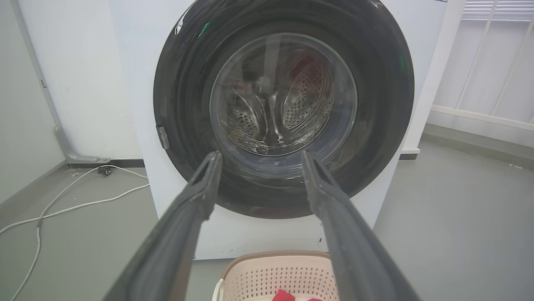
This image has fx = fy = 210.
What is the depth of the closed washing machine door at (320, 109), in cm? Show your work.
Actual span ≈ 48.8 cm
Endpoints: (154, 109), (411, 109)
Apparent span = 411 − 154 = 257 px
Distance = focal length × actual span / apparent span = 210 × 48.8 / 257 = 39.9 cm
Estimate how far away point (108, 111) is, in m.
0.958
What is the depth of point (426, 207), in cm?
88.2
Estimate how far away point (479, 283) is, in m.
0.578
